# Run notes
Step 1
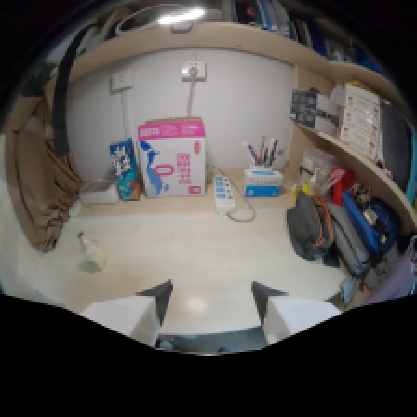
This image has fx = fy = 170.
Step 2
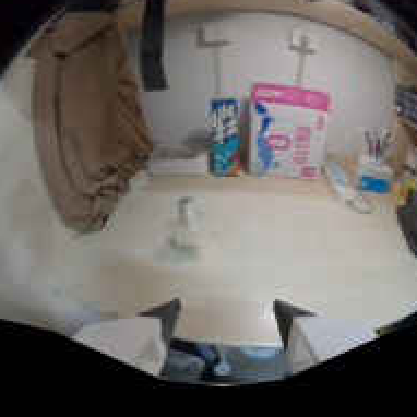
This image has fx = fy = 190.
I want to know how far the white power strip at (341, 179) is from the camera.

Around 468 mm.

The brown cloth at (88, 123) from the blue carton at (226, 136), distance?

Close to 359 mm.

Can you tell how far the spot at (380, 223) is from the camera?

Around 349 mm.

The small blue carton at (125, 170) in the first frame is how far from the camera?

It's roughly 501 mm from the lens.

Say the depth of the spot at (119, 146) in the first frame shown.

443 mm or so.

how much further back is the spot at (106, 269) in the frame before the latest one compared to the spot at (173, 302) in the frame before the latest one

I'd say 46 mm.

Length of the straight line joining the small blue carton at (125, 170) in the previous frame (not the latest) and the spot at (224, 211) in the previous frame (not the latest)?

~367 mm

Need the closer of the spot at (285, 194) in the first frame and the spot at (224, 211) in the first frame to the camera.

The closer one is the spot at (224, 211) in the first frame.

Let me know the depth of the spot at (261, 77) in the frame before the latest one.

I'd estimate 477 mm.

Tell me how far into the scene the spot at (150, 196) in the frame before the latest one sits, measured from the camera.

Roughly 585 mm from the viewpoint.

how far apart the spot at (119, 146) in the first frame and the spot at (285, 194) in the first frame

I'd say 664 mm.

